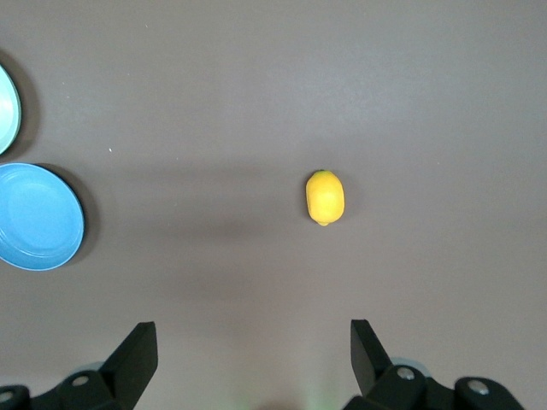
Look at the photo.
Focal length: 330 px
Input: i need the depth for the table at column 254, row 335
A rough figure will do. Reply in plain English.
Output: 25 inches.
Input: Camera distance of the point at column 247, row 49? A rough figure will do. Reply in plain English.
Output: The point at column 247, row 49 sits about 20 inches away.
Input: How far into the scene is the point at column 202, row 303, counting from the camera? A rough figure will do. Reply in plain English.
Output: 25 inches or so.
